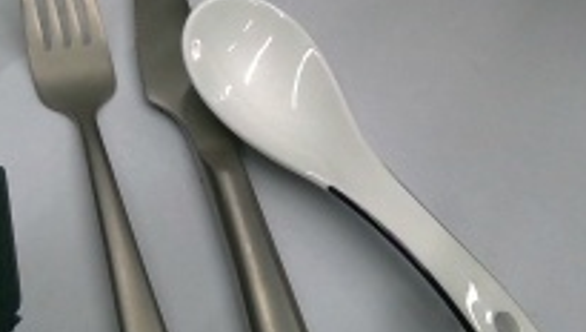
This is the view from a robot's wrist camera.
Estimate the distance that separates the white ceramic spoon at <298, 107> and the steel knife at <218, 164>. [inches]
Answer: 1.1 inches
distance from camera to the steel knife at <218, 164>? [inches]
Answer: 6.4 inches
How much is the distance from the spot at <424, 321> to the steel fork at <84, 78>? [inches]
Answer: 4.6 inches
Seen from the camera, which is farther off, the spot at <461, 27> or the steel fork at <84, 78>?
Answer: The spot at <461, 27>
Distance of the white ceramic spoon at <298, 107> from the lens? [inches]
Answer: 6.7 inches
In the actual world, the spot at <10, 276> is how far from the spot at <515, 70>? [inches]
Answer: 7.3 inches
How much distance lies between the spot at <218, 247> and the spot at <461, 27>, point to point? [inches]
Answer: 5.1 inches
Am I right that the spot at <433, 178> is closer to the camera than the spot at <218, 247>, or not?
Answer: No
